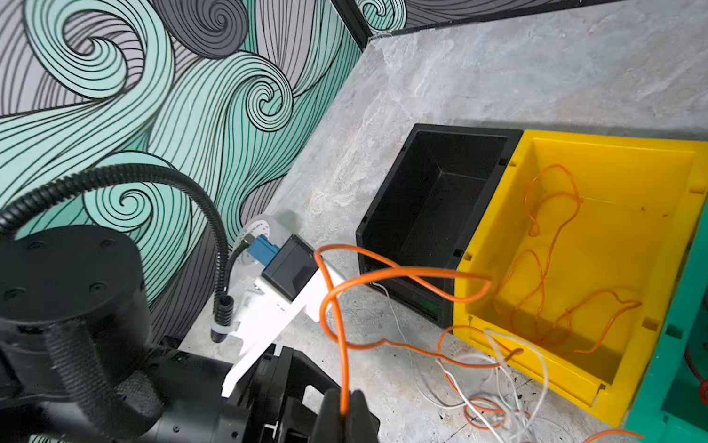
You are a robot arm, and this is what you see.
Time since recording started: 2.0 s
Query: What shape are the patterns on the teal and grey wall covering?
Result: Swirls and wavy lines
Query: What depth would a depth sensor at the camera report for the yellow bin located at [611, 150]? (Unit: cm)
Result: It's 24.9 cm away.
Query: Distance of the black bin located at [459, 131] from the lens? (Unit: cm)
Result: Somewhere near 33.4 cm.
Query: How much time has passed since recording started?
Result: 2.0 s
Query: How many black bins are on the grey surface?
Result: There is one black bin.
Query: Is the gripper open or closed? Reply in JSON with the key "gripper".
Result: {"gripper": "closed"}
